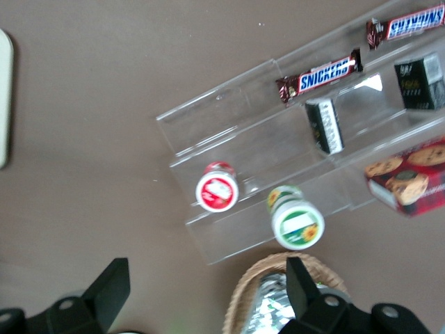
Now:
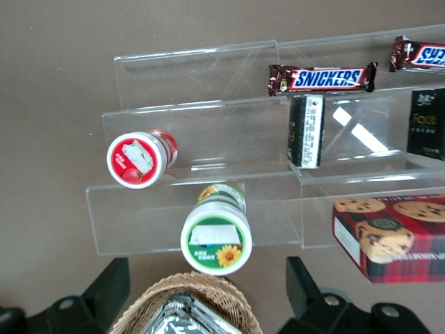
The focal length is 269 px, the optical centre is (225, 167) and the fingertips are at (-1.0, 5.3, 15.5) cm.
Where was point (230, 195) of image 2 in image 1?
[290, 192]
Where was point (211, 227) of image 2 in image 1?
[292, 219]
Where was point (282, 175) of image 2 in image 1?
[320, 164]
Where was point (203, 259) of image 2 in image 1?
[294, 241]
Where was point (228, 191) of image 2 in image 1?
[288, 190]
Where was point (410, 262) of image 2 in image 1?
[430, 196]
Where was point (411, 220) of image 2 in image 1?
[423, 166]
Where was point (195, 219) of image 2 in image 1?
[281, 218]
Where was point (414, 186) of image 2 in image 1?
[420, 136]
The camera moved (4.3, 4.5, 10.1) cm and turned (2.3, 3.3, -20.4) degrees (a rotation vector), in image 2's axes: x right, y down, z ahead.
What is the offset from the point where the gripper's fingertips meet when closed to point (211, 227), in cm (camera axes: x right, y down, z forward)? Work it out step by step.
Match in image 1: (292, 219)
Lens distortion: small
Corrected for the turn = (292, 219) rotated by (-2.3, -3.3, 20.4) degrees = (253, 247)
Parallax in x = 253 − 211 = 42 px
Pixels from centre = 253 − 225 = 28 px
Depth = (focal length × move right − pixels from centre × move ahead) / parallax = (269 × 4.3 − 28 × 10.1) / 42 = (1156.7 − 282.8) / 42 = 873.9 / 42 = 20.8 cm
Right of the camera = (x − centre x) × depth / focal length = (211 − 225) × 20.8 / 269 = -1.1 cm
Down from the camera = (y − centre y) × depth / focal length = (227 − 167) × 20.8 / 269 = 4.6 cm
Offset = (right, down, depth) − fingertips = (-1.1, 4.6, 20.8) − (-1.0, 5.3, 15.5) = (-0.1, -0.7, 5.3) cm
Would the fingertips close on that exact spot? no
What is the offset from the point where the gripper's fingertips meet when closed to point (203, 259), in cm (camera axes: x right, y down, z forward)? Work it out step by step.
Match in image 1: (294, 241)
Lens distortion: small
Corrected for the turn = (294, 241) rotated by (-2.3, -3.3, 20.4) degrees = (247, 269)
Parallax in x = 247 − 203 = 44 px
Pixels from centre = 247 − 225 = 22 px
Depth = (focal length × move right − pixels from centre × move ahead) / parallax = (269 × 4.3 − 22 × 10.1) / 44 = (1156.7 − 222.2) / 44 = 934.5 / 44 = 21.2 cm
Right of the camera = (x − centre x) × depth / focal length = (203 − 225) × 21.2 / 269 = -1.7 cm
Down from the camera = (y − centre y) × depth / focal length = (259 − 167) × 21.2 / 269 = 7.3 cm
Offset = (right, down, depth) − fingertips = (-1.7, 7.3, 21.2) − (-1.0, 5.3, 15.5) = (-0.7, 2.0, 5.7) cm
Would the fingertips close on that exact spot? no
